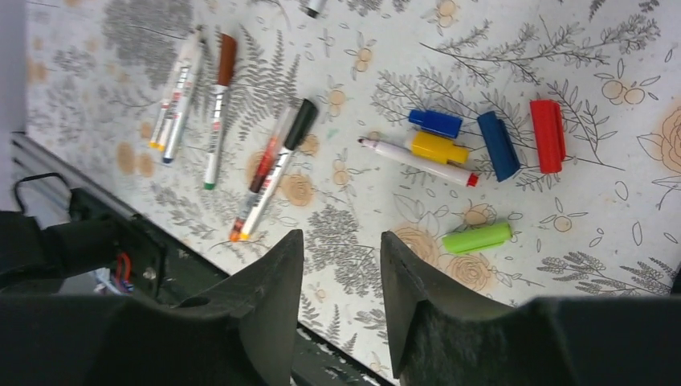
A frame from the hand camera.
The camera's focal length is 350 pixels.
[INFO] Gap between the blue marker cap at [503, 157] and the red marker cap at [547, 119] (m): 0.01 m
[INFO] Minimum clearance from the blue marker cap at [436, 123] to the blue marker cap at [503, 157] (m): 0.01 m
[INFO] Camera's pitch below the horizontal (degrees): 59 degrees
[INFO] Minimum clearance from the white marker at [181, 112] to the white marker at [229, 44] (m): 0.04 m
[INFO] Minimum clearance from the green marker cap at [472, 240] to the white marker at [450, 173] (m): 0.03 m
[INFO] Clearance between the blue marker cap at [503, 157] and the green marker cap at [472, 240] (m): 0.03 m
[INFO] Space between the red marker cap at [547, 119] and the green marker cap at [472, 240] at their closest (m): 0.04 m
